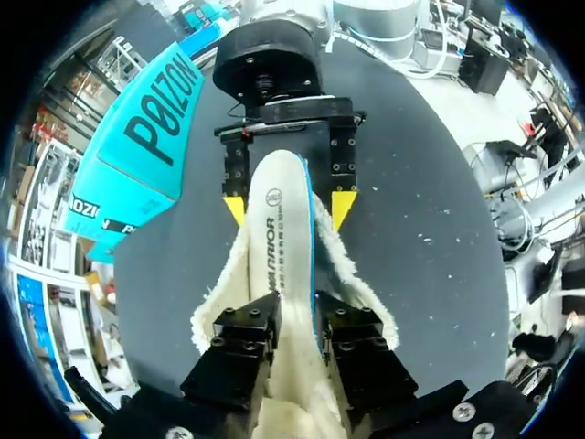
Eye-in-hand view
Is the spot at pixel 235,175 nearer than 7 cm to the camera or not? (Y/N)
N.

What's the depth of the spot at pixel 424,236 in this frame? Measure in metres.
Around 0.157 m.

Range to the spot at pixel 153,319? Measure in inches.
Around 8.4 in.

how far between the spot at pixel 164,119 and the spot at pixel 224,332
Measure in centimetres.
Around 32.8 cm.

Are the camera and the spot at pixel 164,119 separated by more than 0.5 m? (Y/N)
N.

